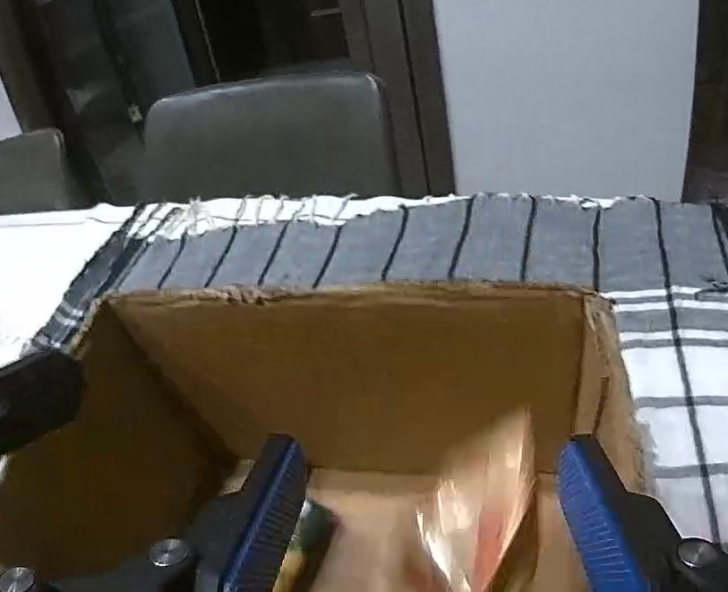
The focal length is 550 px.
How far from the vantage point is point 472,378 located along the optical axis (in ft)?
0.79

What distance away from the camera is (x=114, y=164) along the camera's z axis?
1892 mm

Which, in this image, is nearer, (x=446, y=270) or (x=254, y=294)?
(x=254, y=294)

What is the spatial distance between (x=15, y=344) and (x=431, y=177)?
3.751ft

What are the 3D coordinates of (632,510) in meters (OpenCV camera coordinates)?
(0.046, 0.038, 0.084)

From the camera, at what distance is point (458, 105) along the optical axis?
50.43 inches

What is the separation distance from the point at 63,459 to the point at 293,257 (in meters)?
0.33

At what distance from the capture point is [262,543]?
9.0 centimetres

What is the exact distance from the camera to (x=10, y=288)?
2.059 feet

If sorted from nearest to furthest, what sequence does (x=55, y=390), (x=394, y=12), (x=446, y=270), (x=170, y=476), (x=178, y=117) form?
(x=55, y=390), (x=170, y=476), (x=446, y=270), (x=178, y=117), (x=394, y=12)

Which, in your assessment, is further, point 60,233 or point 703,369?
point 60,233

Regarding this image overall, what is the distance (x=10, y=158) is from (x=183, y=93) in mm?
396

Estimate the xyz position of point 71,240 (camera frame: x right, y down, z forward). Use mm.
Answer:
(-403, -74, 678)

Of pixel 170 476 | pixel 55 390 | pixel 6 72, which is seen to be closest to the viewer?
pixel 55 390

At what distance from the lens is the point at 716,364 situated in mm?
327

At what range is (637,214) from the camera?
46.4 cm

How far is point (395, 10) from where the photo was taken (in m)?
1.25

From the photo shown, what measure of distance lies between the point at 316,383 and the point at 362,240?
275mm

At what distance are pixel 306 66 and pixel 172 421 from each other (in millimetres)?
3371

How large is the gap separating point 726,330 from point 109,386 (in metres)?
0.41

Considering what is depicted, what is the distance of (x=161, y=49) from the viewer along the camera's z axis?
1.52 metres

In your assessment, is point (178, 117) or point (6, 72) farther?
point (6, 72)

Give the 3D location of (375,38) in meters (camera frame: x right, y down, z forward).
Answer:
(0.018, -0.719, 1.433)
